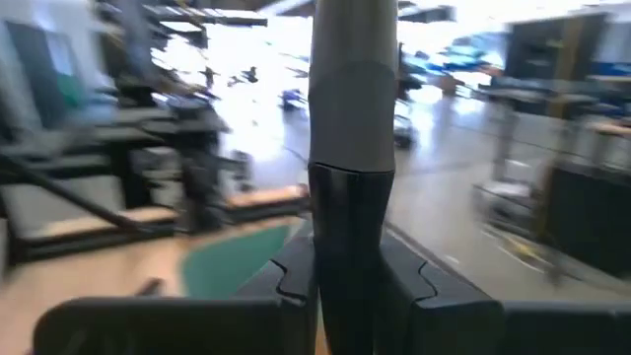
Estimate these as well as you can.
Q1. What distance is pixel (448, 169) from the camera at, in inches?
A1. Close to 144.5in.

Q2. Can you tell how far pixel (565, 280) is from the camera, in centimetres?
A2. Around 188.3cm.

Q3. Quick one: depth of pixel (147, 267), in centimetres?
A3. Somewhere near 64.1cm.

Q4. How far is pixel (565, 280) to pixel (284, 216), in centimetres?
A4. Best guess: 194.4cm.

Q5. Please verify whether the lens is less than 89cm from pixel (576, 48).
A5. No

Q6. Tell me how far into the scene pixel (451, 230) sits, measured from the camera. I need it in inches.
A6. Somewhere near 96.0in.

